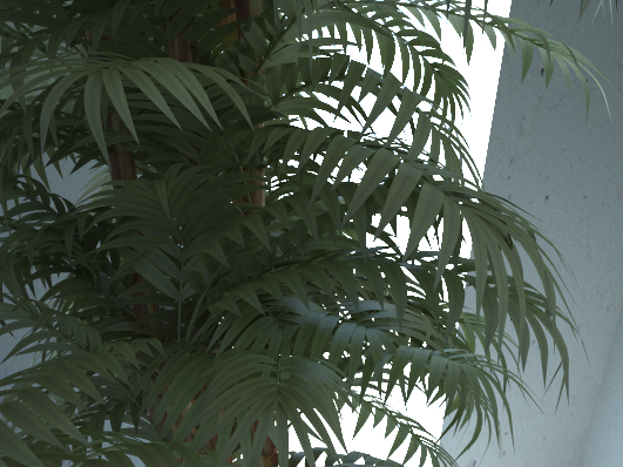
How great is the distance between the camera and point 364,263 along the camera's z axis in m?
0.86

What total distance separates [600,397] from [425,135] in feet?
6.72

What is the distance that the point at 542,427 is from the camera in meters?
2.81

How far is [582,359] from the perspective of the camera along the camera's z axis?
2.70 m

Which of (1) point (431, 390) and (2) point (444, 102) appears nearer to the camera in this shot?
(1) point (431, 390)

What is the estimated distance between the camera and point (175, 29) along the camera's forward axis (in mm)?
1124

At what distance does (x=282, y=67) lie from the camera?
1.01m

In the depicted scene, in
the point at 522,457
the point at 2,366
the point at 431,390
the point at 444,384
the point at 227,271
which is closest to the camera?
the point at 431,390

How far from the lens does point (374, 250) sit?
911 millimetres

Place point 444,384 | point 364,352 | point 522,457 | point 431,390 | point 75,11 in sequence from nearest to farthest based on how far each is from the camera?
point 431,390
point 364,352
point 75,11
point 444,384
point 522,457

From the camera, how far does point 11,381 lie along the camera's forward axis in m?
0.82

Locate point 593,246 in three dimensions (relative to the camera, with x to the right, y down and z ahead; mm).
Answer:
(682, 33, 2505)

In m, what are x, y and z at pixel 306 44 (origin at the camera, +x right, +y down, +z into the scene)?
(0.00, -0.20, 1.12)

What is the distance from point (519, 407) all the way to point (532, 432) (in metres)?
0.11

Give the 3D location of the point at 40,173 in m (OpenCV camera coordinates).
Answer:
(-0.35, -0.08, 1.36)

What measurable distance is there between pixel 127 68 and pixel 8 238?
36 centimetres

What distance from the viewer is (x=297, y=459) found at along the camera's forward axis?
111cm

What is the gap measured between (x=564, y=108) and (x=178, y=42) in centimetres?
135

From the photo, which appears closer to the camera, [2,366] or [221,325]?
[221,325]

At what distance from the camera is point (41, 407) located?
762mm

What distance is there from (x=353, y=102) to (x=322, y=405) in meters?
0.41

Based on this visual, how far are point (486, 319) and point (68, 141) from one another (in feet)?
1.74

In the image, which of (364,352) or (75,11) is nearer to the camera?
(364,352)
